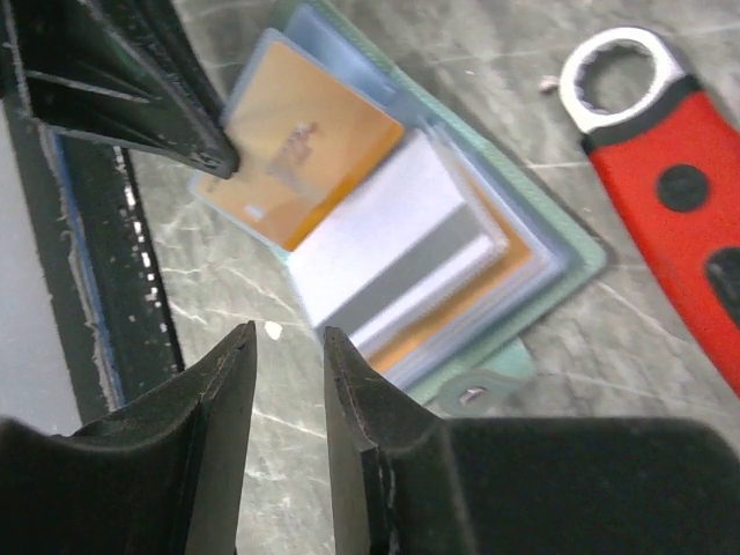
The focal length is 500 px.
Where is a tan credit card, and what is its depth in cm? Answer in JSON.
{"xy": [312, 135], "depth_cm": 18.7}
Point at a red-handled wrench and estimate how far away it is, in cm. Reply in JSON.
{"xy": [700, 207], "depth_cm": 14.2}
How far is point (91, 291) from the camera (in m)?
0.338
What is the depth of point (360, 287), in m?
0.200
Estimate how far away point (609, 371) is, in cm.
17.2
